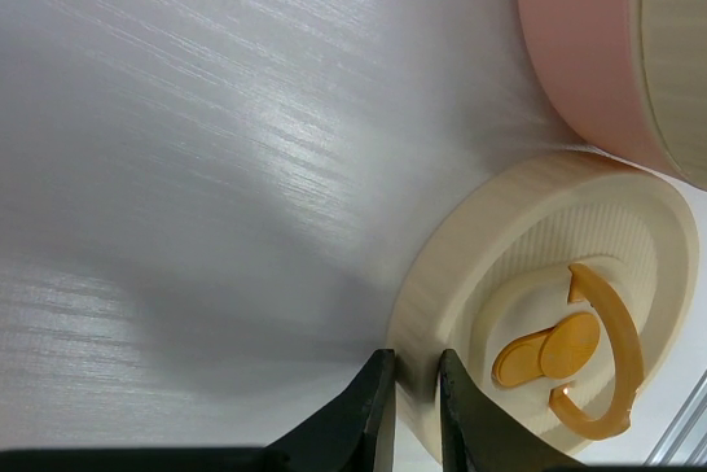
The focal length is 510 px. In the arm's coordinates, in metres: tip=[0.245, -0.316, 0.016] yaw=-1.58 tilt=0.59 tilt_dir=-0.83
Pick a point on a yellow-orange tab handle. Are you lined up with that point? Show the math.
Yellow-orange tab handle: at (629, 371)
Going straight down, the gripper lands at: (413, 363)
Error right in the picture ~ 0.055 m
Error up in the picture ~ -0.001 m
Picture right, in the arm's axes = (cos(yaw), sin(yaw)) = (cos(-1.58), sin(-1.58)) = (-0.009, -1.000)
Picture up, in the arm's axes = (-sin(yaw), cos(yaw)) = (1.000, -0.009)
Move = error right * picture right + error up * picture up = 0.055 * (-0.009, -1.000) + (-0.001) * (1.000, -0.009) = (-0.001, -0.055) m
New position = tip + move = (0.245, -0.316) + (-0.001, -0.055) = (0.244, -0.371) m
Length of the move = sqrt((-0.001)**2 + (-0.055)**2) = 0.055 m
Lined up (within 0.02 m)? 0.055 >= 0.02, so no
